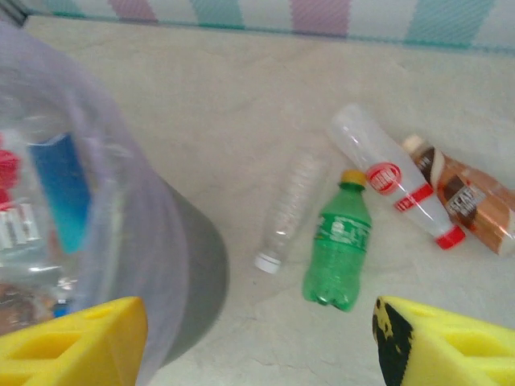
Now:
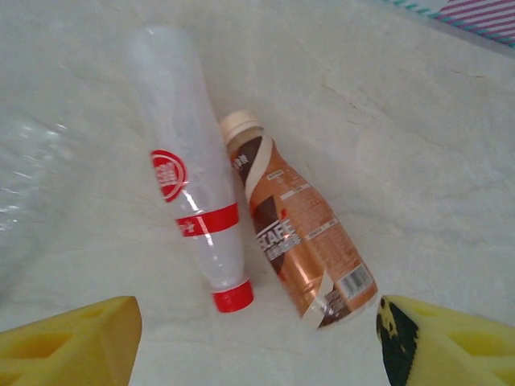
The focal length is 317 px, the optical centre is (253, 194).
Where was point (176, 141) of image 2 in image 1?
[389, 154]
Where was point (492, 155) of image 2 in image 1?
out of view
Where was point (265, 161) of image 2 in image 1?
[442, 159]
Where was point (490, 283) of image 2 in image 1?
out of view
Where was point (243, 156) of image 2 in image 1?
[426, 158]
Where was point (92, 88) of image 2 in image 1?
[315, 142]
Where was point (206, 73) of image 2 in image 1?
[381, 120]
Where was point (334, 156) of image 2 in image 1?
[483, 152]
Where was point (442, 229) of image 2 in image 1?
out of view
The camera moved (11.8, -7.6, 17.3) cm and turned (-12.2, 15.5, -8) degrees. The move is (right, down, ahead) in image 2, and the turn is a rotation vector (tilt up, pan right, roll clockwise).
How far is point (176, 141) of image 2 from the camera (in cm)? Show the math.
In image 1: (389, 154)
Lens distortion: small
Without the rotation = (389, 154) rotated by (12.2, -15.5, 8) degrees = (308, 102)
Parallax in x = 308 - 176 = 132 px
Pixels from centre = 308 - 253 = 55 px
Depth = (focal length · move right - pixels from centre · move ahead) / parallax = (317 · 11.8 - 55 · 17.3) / 132 = (3740.6 - 951.5) / 132 = 2789.1 / 132 = 21.1 cm
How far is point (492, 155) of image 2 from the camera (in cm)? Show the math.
In image 1: out of view, so can't triangulate
Depth ≈ 28.2 cm
